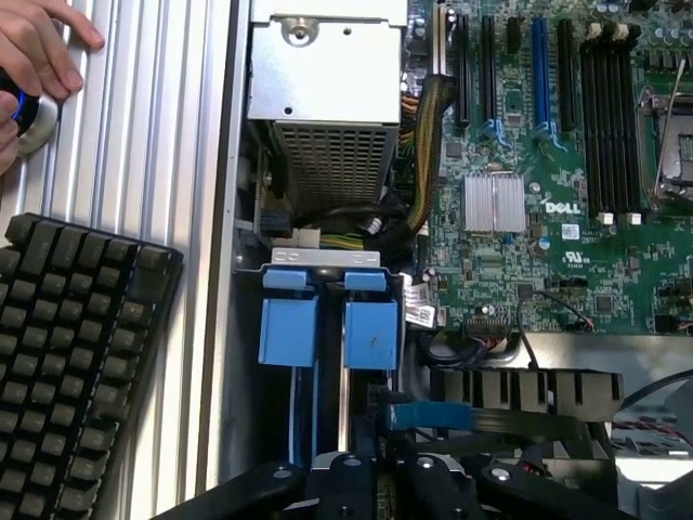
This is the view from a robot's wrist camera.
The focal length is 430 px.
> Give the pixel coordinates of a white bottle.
This image doesn't seem to have a white bottle in it.
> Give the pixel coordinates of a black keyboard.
x=77, y=356
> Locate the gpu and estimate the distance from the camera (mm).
I don't see the gpu anywhere in the frame.
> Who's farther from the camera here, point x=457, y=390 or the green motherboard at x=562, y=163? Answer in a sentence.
Between the green motherboard at x=562, y=163 and point x=457, y=390, the one that lies farther from the camera is the green motherboard at x=562, y=163.
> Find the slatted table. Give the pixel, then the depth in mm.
x=142, y=130, 348 millimetres
